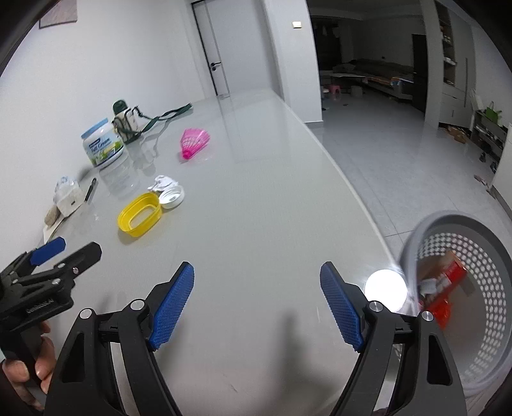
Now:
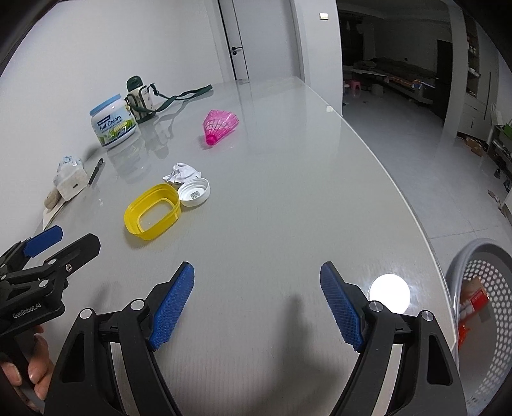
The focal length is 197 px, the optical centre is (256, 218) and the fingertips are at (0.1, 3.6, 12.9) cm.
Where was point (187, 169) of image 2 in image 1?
[166, 180]
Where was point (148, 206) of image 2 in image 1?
[136, 211]
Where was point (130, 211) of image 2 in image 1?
[123, 216]
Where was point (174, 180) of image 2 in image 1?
[156, 188]
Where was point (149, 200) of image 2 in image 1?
[138, 206]
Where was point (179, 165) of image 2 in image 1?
[159, 177]
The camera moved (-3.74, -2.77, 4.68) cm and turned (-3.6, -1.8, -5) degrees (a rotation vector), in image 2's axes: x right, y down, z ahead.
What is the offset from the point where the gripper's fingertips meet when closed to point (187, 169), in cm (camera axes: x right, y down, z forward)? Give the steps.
Same point in image 1: (166, 180)
Lens distortion: too large to triangulate
Estimated depth ~ 23.8 cm
Right of the camera ~ -9.0 cm
Down from the camera ~ -6.3 cm
Offset = (right, down, depth) - fingertips = (-9.0, -6.3, 23.8) - (0.1, 3.6, 12.9) = (-9.1, -9.9, 10.9) cm
Would closing now pinch that exact spot? no
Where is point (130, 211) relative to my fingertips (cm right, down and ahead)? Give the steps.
Same point in image 1: (123, 216)
Lens distortion: too large to triangulate
Estimated depth ~ 20.9 cm
Right of the camera ~ -15.7 cm
Down from the camera ~ -0.9 cm
Offset = (right, down, depth) - fingertips = (-15.7, -0.9, 20.9) - (0.1, 3.6, 12.9) = (-15.8, -4.5, 8.0) cm
Would closing now pinch that exact spot? no
